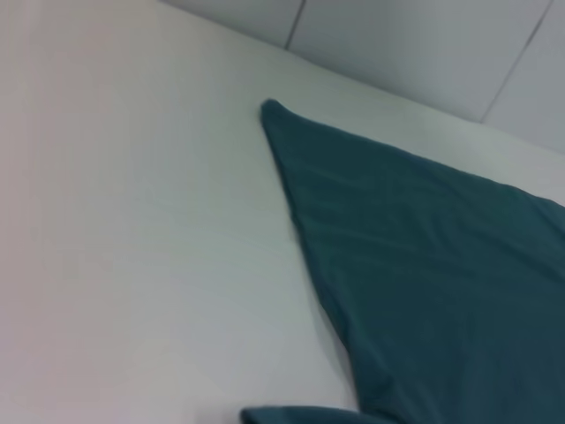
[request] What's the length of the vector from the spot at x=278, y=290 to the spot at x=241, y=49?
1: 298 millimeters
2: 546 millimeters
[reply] 2
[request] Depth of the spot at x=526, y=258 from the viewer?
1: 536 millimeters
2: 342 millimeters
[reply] 1
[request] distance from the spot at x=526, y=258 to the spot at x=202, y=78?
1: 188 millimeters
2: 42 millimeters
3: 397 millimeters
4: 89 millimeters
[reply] 3
